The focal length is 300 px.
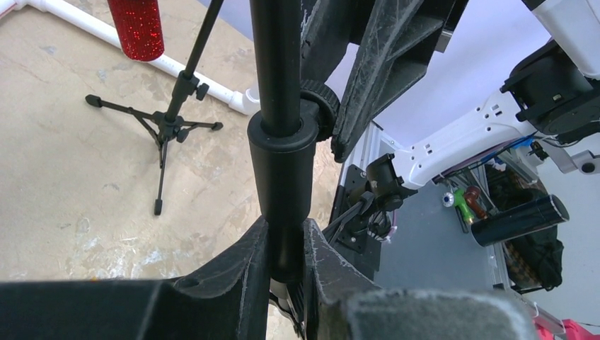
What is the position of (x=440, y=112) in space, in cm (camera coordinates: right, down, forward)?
(34.3, -15.1, 76.5)

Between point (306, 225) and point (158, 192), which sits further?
point (158, 192)

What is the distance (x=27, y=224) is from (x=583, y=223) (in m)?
2.028

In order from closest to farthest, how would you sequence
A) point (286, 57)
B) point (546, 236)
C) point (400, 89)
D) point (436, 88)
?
point (286, 57)
point (400, 89)
point (436, 88)
point (546, 236)

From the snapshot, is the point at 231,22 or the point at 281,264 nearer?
the point at 281,264

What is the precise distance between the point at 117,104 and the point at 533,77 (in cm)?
57.8

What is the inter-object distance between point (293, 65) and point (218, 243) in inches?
16.17

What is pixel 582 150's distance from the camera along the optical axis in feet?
2.337

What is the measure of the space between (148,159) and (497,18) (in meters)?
0.687

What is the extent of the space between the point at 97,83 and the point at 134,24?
0.254 m

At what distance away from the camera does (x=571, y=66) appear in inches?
13.71

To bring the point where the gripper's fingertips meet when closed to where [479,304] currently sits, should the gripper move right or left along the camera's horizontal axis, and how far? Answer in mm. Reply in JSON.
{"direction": "right", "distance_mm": 27}

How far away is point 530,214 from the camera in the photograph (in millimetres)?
731

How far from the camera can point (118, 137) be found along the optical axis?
0.435 metres

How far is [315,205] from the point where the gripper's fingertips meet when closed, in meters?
0.441

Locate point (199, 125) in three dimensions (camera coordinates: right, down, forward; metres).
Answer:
(-0.171, -0.076, 0.495)

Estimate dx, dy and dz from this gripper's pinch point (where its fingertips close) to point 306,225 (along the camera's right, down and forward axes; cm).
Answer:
(0.9, -0.3, -2.5)

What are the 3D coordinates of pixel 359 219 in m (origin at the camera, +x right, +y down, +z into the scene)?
(0.107, 0.092, 0.591)

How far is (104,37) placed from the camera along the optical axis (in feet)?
1.578

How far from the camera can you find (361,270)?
563 millimetres

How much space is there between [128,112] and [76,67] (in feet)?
0.388

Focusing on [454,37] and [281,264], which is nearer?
[281,264]

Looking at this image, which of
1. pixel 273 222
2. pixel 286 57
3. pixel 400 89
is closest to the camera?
pixel 286 57

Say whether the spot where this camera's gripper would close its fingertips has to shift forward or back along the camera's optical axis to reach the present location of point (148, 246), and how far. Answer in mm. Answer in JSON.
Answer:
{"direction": "forward", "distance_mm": 243}

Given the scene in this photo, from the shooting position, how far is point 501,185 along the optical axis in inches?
65.18

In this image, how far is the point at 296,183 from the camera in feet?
0.316

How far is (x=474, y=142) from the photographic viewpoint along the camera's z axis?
0.430m
